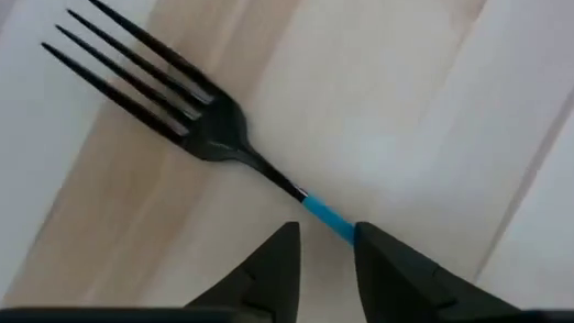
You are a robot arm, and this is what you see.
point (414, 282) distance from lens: 3 in
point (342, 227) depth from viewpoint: 4 in
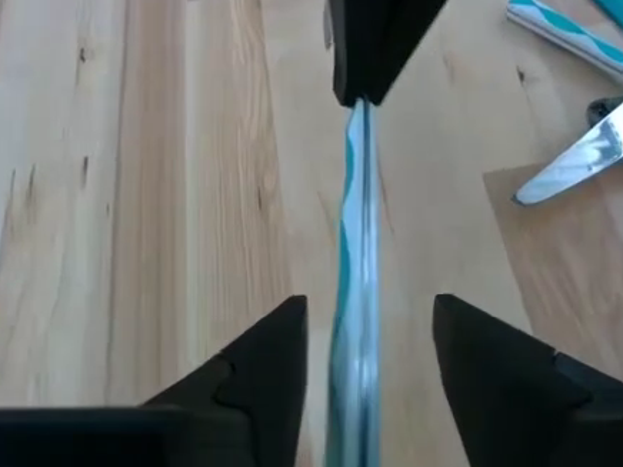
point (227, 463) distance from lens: 2 in
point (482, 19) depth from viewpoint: 9 in
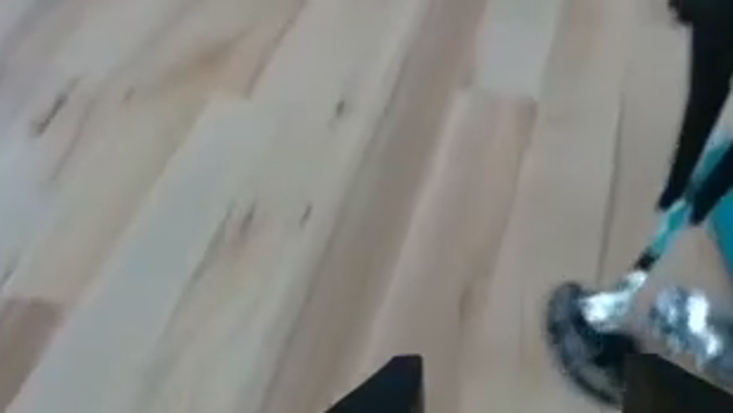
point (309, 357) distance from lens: 13 in
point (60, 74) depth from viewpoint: 18 in
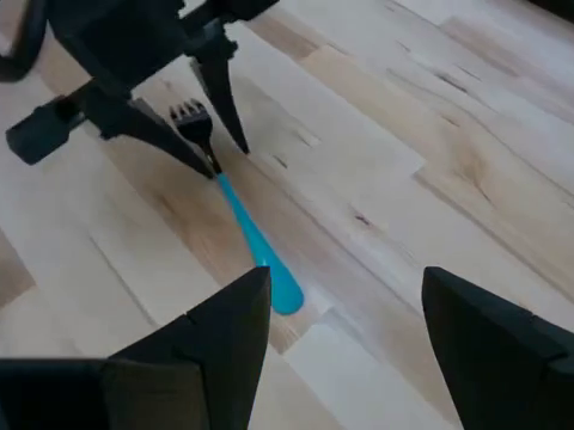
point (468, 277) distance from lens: 10 in
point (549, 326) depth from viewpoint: 3 in
